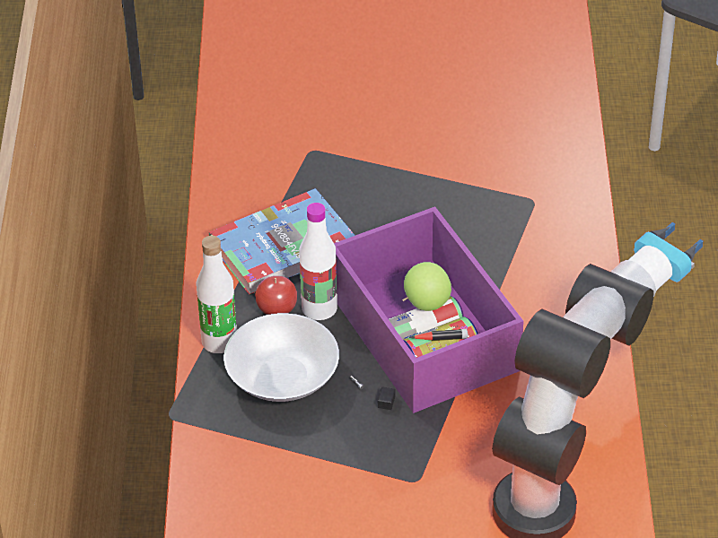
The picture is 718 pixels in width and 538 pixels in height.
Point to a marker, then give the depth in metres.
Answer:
(443, 334), 3.488 metres

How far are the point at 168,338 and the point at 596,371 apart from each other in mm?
1914

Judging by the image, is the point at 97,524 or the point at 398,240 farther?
the point at 97,524

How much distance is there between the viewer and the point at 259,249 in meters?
3.71

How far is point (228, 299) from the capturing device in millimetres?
3498

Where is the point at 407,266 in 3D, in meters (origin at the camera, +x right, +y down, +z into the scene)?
(0.083, -0.004, 3.699)

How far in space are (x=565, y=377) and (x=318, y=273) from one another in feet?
1.96

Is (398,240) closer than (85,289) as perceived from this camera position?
Yes

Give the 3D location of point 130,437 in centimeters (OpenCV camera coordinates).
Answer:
(-49.7, 36.6, 468.1)

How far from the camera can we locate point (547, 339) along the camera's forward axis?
10.193ft

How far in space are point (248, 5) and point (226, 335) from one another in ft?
3.02

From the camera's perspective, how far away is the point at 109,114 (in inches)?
174.49

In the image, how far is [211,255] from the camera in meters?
3.43

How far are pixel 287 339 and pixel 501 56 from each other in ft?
2.77

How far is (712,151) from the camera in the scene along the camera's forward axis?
5307 mm

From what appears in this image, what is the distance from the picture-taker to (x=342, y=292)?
11.827 ft

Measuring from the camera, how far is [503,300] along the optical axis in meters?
3.49

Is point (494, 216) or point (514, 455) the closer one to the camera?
point (514, 455)

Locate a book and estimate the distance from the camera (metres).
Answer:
[273,239], 3.722 metres
